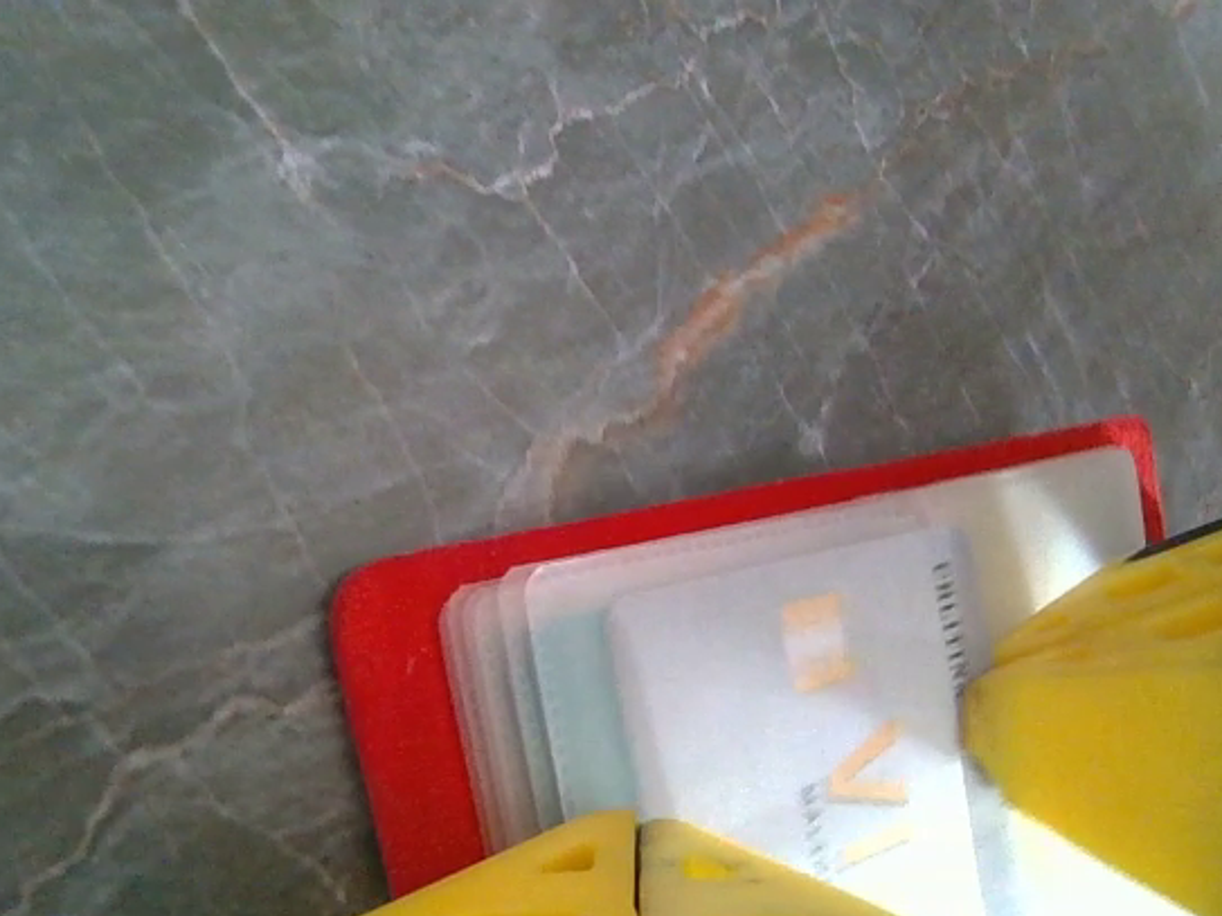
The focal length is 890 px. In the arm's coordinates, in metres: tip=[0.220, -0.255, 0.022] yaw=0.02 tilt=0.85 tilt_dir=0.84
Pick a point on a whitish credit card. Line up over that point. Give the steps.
Whitish credit card: pixel (806, 721)
Going straight down, the gripper lands at: (579, 849)
Offset right in the picture ≈ 0.023 m
Offset up in the picture ≈ 0.015 m
Picture right, in the arm's axes = (cos(yaw), sin(yaw)) = (cos(0.02), sin(0.02)) = (1.000, 0.020)
Picture up, in the arm's axes = (-sin(yaw), cos(yaw)) = (-0.020, 1.000)
Move = offset right × picture right + offset up × picture up = 0.023 × (1.000, 0.020) + 0.015 × (-0.020, 1.000) = (0.023, 0.015) m
Goal = tip + move = (0.220, -0.255) + (0.023, 0.015) = (0.243, -0.240) m
Length of the move = √(0.023² + 0.015²) = 0.027 m
Lined up to begin with (within 0.02 m)? 0.027 ≥ 0.02, so no
